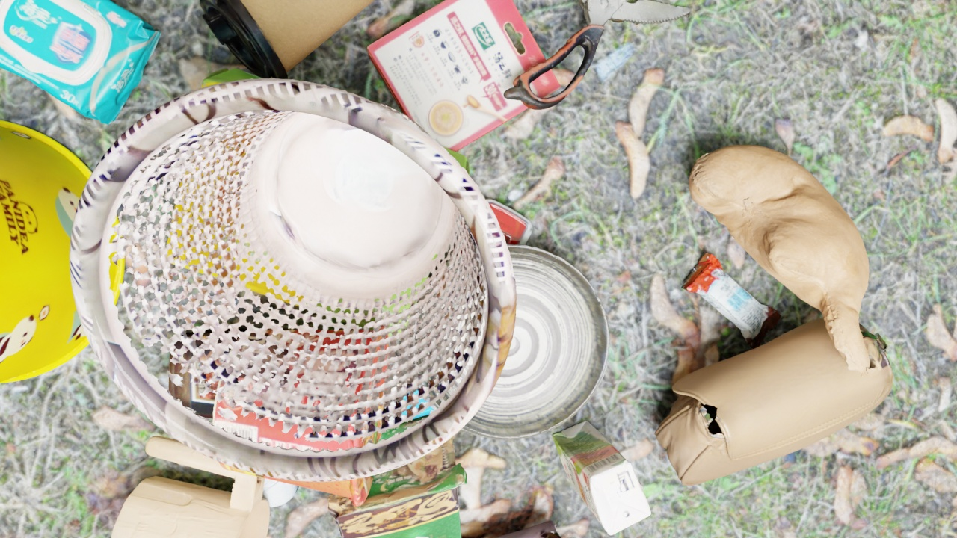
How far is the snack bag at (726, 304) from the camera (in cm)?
65.7
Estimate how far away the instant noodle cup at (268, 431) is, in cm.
53.1
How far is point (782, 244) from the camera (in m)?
0.537
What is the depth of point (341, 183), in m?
0.528
